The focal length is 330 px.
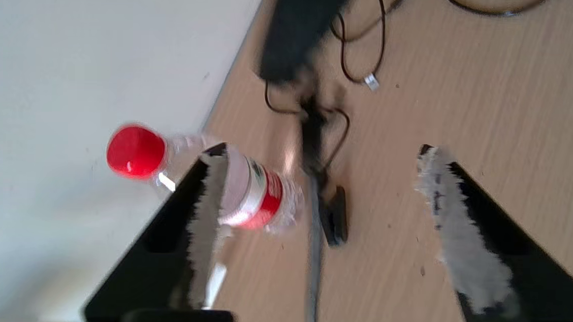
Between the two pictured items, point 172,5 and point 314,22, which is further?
point 172,5

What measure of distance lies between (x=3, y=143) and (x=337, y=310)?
342 mm

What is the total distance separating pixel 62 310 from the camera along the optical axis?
382 millimetres

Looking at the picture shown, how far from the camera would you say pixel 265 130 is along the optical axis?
42.1 centimetres

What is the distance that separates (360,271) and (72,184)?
314mm

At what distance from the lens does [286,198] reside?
319 millimetres

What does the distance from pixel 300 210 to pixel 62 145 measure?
25.2 cm

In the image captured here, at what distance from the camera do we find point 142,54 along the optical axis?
37.9 centimetres

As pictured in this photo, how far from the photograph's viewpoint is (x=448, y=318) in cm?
26.9

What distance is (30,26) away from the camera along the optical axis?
29.5 cm

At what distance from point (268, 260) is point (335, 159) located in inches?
5.26

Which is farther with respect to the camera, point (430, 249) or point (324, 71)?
point (324, 71)

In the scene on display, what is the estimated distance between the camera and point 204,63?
1.476 ft

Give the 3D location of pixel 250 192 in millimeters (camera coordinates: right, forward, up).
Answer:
(-29, 269, -25)

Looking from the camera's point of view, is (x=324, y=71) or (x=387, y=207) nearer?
(x=387, y=207)

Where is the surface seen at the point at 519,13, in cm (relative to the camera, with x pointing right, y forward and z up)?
(23.2, 32.0, 14.6)

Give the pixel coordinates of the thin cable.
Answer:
(314, 265)

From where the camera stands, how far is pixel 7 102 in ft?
0.97
